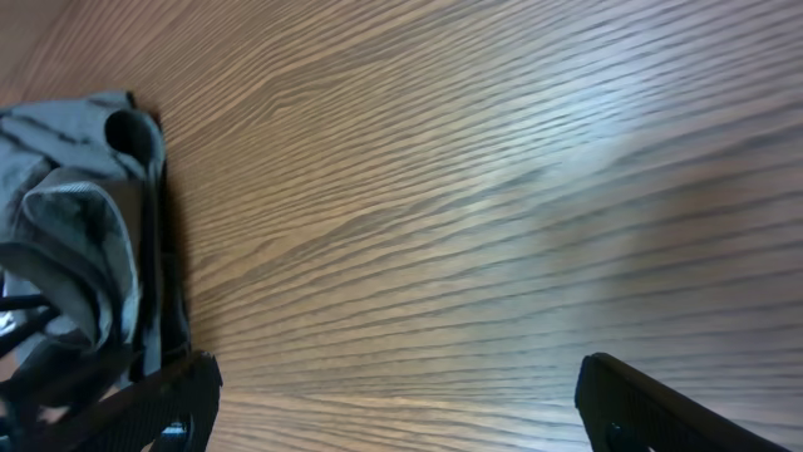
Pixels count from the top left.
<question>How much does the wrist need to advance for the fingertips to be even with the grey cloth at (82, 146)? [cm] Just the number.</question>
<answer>26.5</answer>
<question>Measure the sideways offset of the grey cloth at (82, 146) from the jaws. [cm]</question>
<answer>27.0 left</answer>
